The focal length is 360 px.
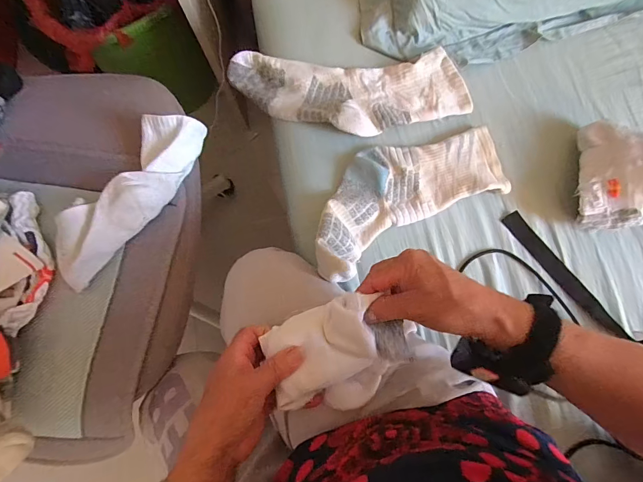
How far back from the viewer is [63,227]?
463 mm

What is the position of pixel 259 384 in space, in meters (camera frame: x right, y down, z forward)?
(-0.054, 0.126, 0.318)

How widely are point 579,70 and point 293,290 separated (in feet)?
1.894

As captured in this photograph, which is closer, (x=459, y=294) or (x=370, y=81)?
(x=459, y=294)

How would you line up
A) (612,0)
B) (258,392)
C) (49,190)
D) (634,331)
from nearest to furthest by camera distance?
(258,392), (634,331), (49,190), (612,0)

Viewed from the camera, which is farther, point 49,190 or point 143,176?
point 49,190

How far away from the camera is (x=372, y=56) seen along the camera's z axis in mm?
562

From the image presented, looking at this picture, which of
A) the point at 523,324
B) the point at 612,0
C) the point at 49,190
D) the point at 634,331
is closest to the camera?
the point at 523,324

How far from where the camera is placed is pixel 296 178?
0.517 metres

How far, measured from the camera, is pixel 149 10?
0.777 metres

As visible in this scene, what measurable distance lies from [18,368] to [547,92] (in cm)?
83.0

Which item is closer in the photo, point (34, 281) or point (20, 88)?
point (34, 281)

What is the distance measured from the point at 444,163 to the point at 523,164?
0.120 m

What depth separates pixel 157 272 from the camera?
489mm

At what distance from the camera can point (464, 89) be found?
20.90 inches

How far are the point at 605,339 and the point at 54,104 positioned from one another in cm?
72.1

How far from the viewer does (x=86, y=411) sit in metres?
0.461

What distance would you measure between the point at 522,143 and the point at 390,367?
0.400 meters

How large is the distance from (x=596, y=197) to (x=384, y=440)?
41.2 cm

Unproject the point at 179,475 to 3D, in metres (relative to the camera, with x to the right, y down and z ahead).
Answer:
(-0.110, 0.183, 0.285)

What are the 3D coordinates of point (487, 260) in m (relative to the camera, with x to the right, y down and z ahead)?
(0.231, 0.028, 0.491)

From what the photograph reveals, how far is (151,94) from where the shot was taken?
0.566m

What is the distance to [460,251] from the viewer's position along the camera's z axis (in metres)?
0.494
